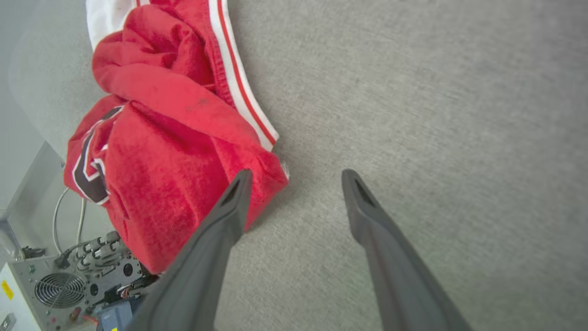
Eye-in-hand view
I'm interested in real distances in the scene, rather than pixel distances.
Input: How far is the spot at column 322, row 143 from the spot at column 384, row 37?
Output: about 87mm
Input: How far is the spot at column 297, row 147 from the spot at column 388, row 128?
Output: about 61mm
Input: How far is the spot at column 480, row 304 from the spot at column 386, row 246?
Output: about 101mm
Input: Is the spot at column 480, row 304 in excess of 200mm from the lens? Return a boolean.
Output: false
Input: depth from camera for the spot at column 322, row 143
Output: about 154mm
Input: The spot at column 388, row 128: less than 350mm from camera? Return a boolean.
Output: true
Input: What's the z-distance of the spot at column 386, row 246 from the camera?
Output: about 70mm
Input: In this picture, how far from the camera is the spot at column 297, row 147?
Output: about 159mm
